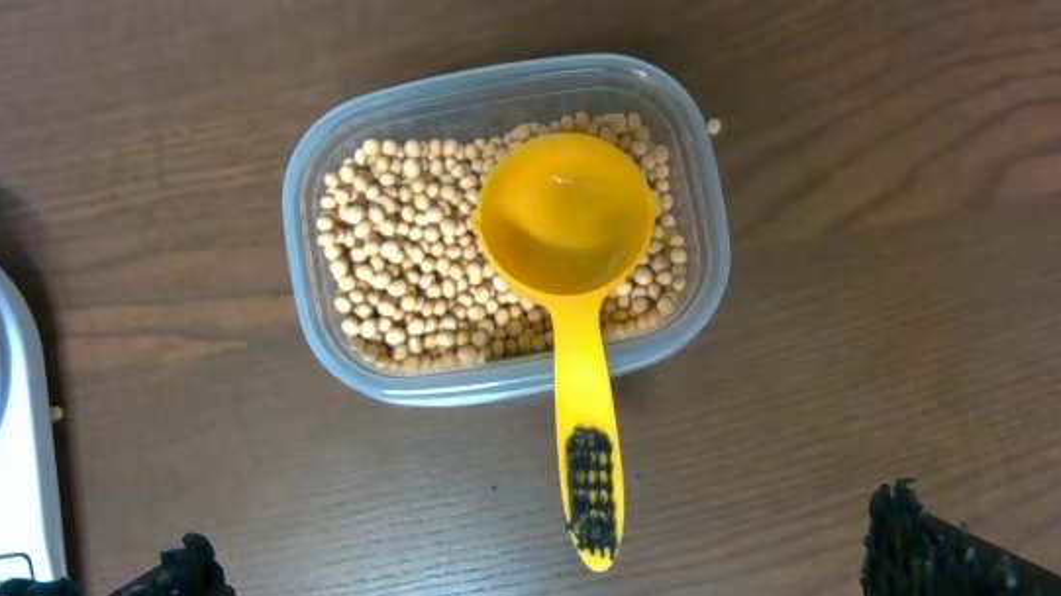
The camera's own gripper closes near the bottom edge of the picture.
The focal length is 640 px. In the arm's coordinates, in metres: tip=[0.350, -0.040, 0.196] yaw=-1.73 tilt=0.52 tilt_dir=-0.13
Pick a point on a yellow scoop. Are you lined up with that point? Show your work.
Yellow scoop: at (565, 204)
Spot straight below the gripper: (529, 464)
Gap right in the picture ≈ 0.013 m
Gap up in the picture ≈ 0.106 m
Picture right, in the arm's axes = (cos(yaw), sin(yaw)) = (cos(-1.73), sin(-1.73)) = (-0.159, -0.987)
Picture up, in the arm's axes = (-sin(yaw), cos(yaw)) = (0.987, -0.159)
Move = gap right * picture right + gap up * picture up = 0.013 * (-0.159, -0.987) + 0.106 * (0.987, -0.159) = (0.103, -0.030) m
Target = tip + move = (0.350, -0.040) + (0.103, -0.030) = (0.453, -0.070) m
Length of the move = sqrt(0.103^2 + (-0.030)^2) = 0.107 m
Lined up (within 0.02 m)? 0.107 >= 0.02, so no
